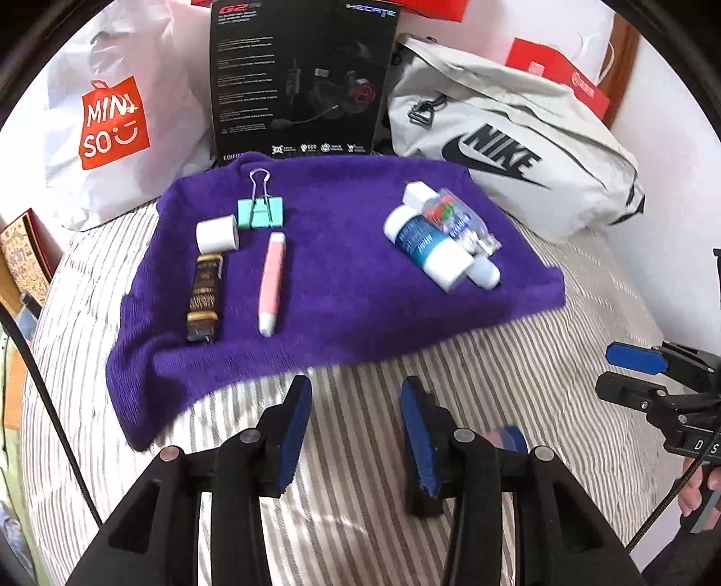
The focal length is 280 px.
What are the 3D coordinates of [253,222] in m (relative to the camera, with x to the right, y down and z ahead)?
(-0.093, -0.081, 0.226)

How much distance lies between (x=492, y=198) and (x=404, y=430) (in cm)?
30.9

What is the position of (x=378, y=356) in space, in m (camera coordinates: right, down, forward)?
(0.014, 0.028, 0.177)

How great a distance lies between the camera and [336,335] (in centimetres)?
14.9

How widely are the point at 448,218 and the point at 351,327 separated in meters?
0.157

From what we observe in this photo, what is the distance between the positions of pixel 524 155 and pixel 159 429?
0.430 meters

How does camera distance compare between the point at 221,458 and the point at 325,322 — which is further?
the point at 325,322

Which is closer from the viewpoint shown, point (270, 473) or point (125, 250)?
point (270, 473)

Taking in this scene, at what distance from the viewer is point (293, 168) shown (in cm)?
25.3

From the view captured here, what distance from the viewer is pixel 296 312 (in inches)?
7.47

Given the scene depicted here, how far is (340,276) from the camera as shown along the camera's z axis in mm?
212

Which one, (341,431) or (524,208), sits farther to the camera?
(524,208)

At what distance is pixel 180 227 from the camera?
201 mm

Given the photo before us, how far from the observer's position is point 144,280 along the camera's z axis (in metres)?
0.149

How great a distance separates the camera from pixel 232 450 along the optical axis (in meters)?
0.067

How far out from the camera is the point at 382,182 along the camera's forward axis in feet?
0.940

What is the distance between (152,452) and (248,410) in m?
0.076
